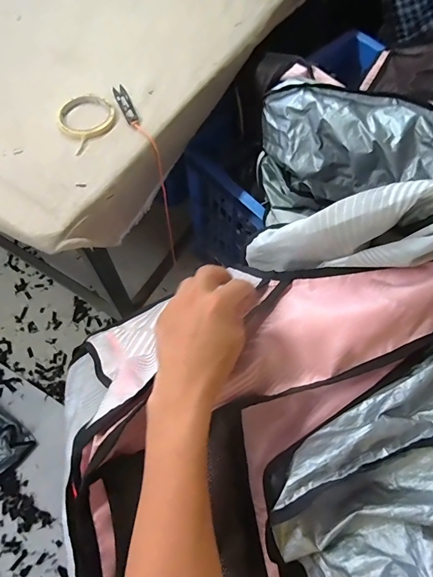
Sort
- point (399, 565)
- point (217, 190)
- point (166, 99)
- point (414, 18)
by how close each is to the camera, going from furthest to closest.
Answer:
1. point (414, 18)
2. point (217, 190)
3. point (166, 99)
4. point (399, 565)

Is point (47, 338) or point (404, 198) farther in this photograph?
point (47, 338)

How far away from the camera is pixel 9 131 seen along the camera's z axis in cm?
58.7

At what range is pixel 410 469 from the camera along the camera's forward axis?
351 millimetres

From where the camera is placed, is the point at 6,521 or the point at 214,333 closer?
the point at 214,333

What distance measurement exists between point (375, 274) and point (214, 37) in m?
0.539

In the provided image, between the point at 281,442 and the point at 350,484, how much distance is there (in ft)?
0.260

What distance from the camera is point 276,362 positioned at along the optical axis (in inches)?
16.11

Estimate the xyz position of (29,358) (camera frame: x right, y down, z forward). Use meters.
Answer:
(-0.590, 0.221, 1.170)

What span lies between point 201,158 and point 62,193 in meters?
0.368

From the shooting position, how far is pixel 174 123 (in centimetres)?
61.3

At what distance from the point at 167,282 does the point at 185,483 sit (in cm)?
103.1

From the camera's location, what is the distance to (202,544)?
288 mm

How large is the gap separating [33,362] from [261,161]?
36.75 inches

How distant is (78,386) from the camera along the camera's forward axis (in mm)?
555

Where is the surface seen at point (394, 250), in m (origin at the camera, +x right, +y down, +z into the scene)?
(0.184, -0.040, 0.382)

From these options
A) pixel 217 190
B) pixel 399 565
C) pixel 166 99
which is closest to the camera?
pixel 399 565

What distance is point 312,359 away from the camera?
15.85 inches

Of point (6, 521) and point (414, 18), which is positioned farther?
point (414, 18)

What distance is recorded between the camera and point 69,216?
51.9 cm

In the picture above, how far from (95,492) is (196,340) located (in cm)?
18.6

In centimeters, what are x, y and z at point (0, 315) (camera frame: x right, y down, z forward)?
(-71.3, 9.1, 122.4)

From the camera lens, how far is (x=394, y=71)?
843 millimetres
